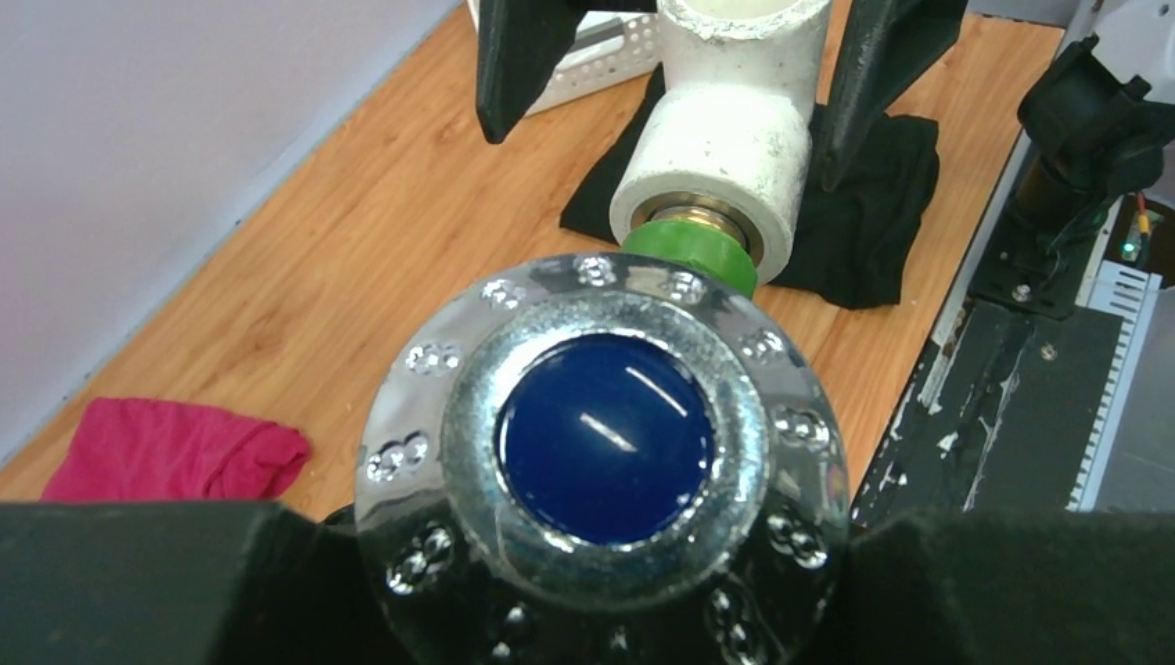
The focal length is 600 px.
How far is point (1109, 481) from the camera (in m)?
0.40
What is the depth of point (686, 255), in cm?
10.3
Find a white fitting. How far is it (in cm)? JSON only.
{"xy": [723, 148], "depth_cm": 10.8}
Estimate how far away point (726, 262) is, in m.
0.10
